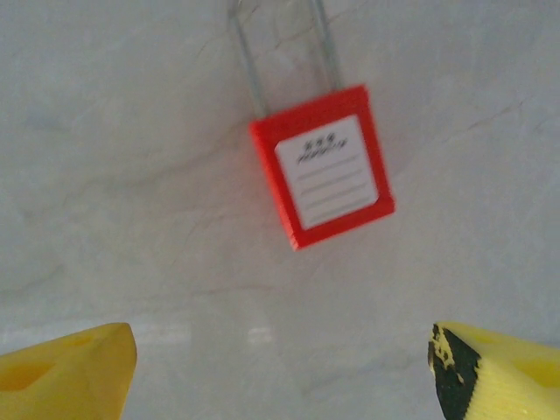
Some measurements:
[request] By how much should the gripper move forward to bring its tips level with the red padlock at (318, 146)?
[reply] 3.8cm
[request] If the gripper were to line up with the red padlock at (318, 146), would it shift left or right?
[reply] right
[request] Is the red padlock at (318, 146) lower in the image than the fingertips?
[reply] no
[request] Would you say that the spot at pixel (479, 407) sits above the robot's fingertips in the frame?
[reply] no
